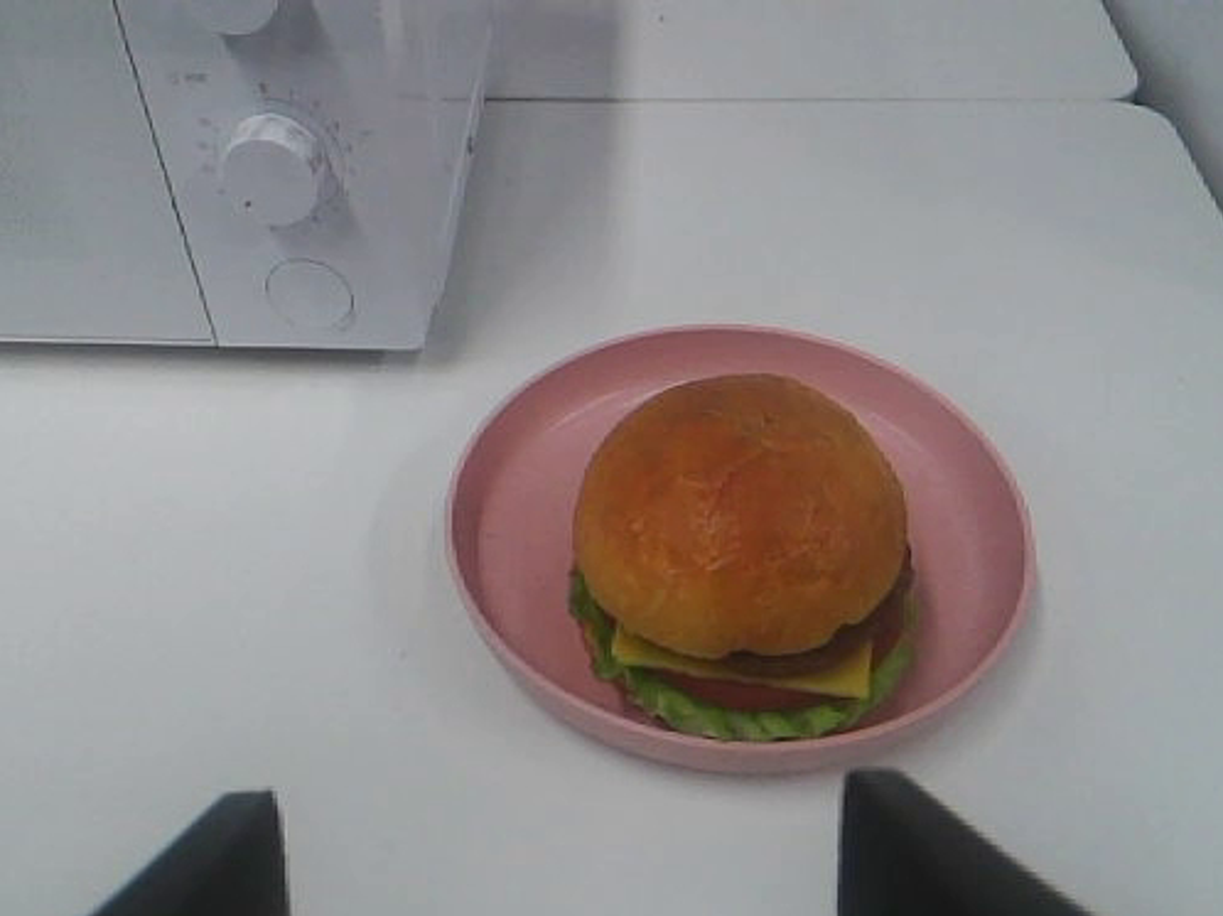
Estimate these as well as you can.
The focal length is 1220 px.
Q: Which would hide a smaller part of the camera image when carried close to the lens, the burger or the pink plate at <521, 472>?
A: the burger
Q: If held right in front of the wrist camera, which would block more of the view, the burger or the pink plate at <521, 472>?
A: the pink plate
